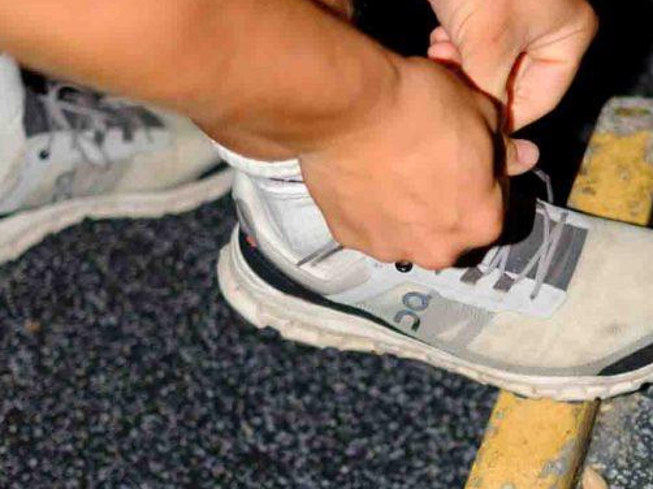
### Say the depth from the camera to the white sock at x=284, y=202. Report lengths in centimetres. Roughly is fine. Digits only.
79

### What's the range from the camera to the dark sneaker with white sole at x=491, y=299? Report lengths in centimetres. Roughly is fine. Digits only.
84

